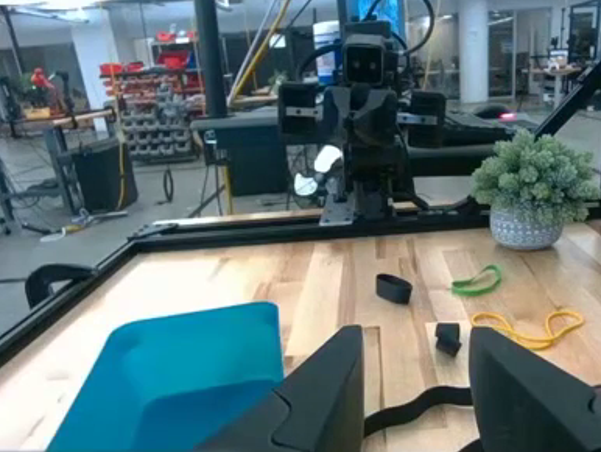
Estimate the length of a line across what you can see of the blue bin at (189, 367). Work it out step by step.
Physical size: about 12.5 cm
Edge pixels: (77, 399), (283, 366)
Size in the image = sqrt((283 - 77)^2 + (399 - 366)^2) = 209 px
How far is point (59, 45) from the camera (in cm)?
350.0
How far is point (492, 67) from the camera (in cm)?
329.2
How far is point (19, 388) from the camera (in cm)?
36.1
